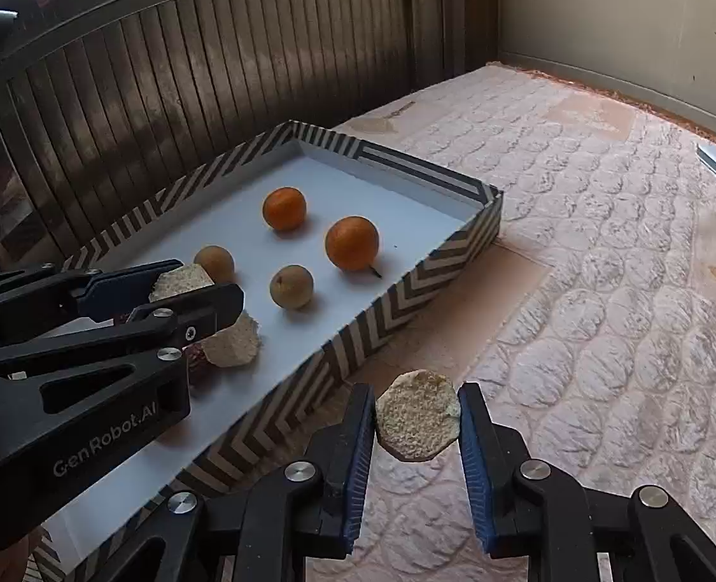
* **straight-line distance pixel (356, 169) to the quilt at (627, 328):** 23 centimeters
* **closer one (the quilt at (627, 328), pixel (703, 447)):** Pixel (703, 447)
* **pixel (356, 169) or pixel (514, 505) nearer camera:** Pixel (514, 505)
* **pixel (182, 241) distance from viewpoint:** 29 centimeters
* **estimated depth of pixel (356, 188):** 31 centimeters
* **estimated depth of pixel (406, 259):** 24 centimeters
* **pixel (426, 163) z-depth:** 26 centimeters
